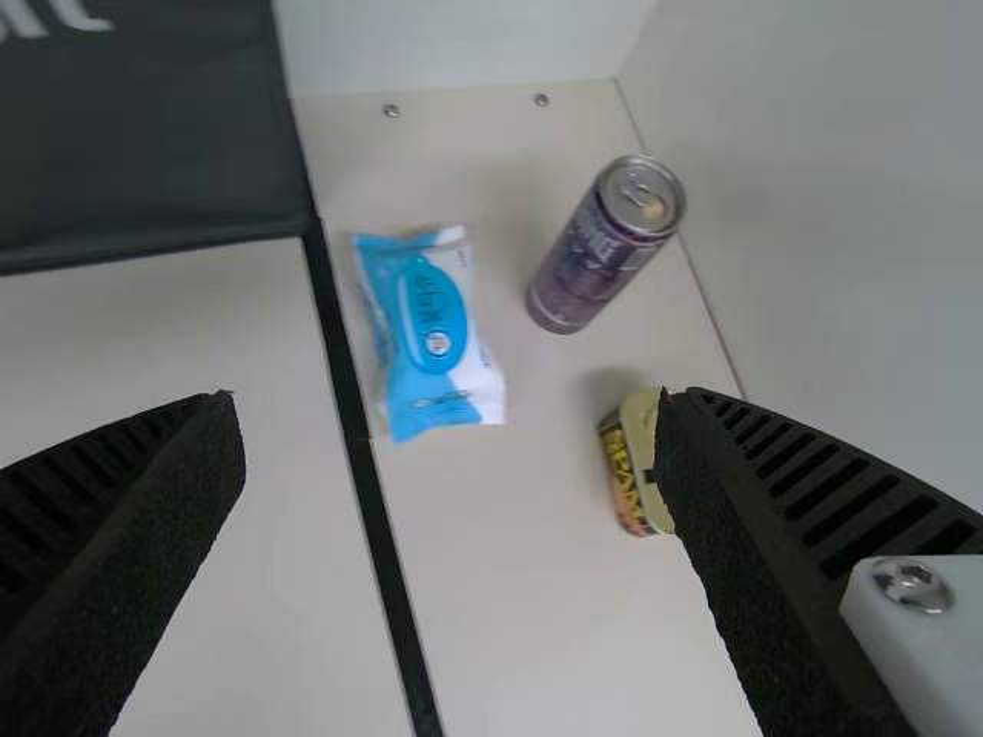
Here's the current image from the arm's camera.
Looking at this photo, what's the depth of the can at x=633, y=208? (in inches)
Depth: 13.6 inches.
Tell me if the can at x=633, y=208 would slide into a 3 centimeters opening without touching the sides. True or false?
False
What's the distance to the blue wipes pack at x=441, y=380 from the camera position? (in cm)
39.7 centimeters.
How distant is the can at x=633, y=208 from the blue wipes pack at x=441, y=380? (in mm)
About 160 millimeters.
